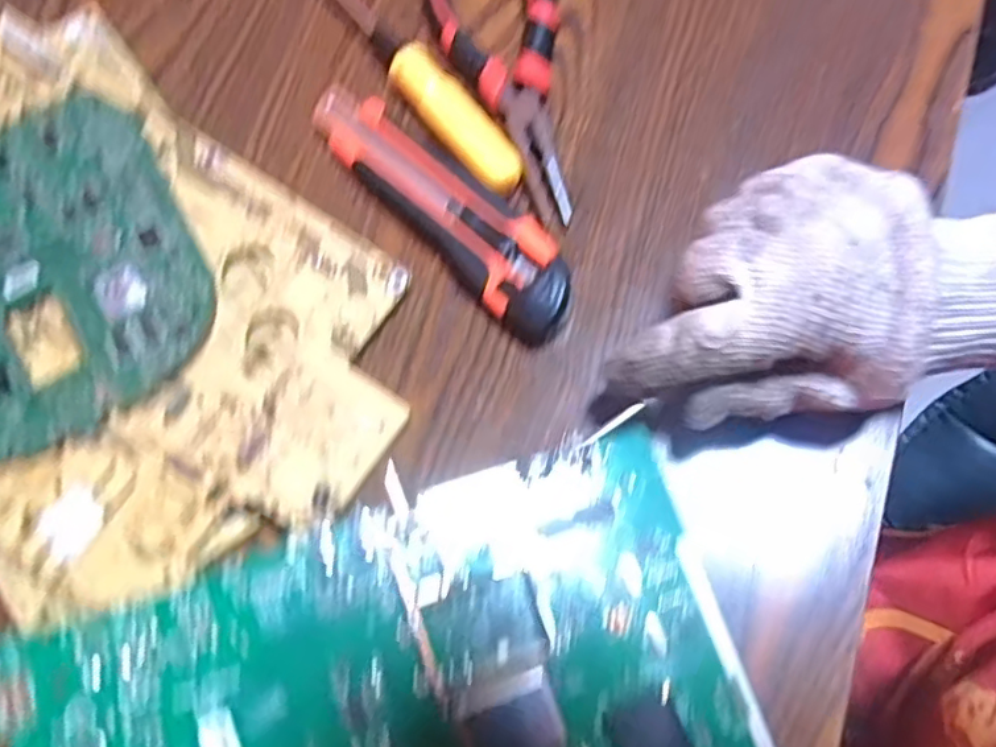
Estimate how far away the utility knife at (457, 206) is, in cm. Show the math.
Edges: (329, 89), (562, 327)
Physical size across the view ~ 15.4 cm
Size in the image = sqrt((562 - 329)**2 + (327 - 89)**2) = 333 px
Focal length ~ 740 px
Depth = focal length * physical size / size in the image = 740 * 15.4 / 333 = 34.2 cm
